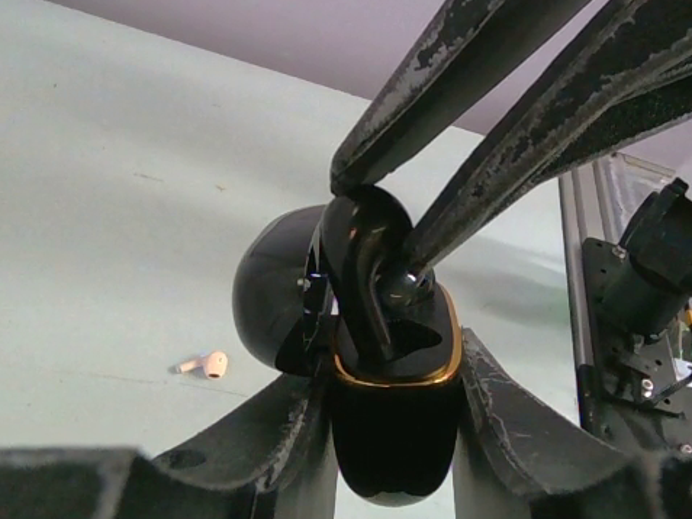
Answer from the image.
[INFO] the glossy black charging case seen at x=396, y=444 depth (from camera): 10.0 cm.
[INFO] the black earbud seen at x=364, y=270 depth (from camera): 9.6 cm.
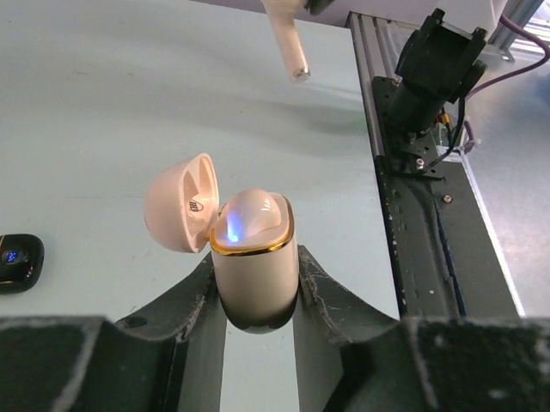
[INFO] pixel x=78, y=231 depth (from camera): 34.6 cm.
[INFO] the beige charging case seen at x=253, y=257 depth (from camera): 8.9 cm.
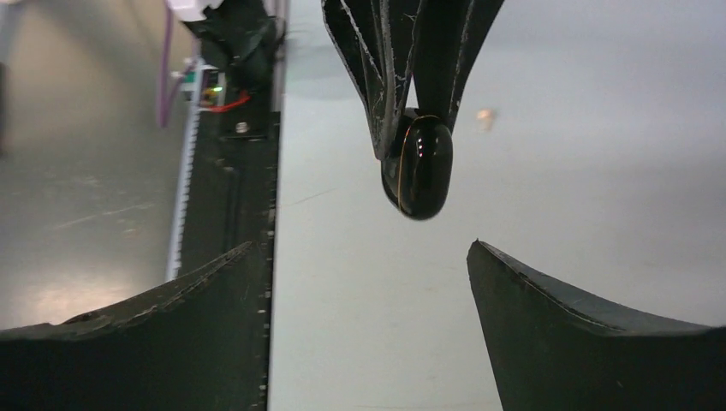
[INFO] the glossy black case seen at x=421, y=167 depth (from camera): 16.5 cm.
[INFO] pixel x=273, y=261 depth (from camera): 45.9 cm.
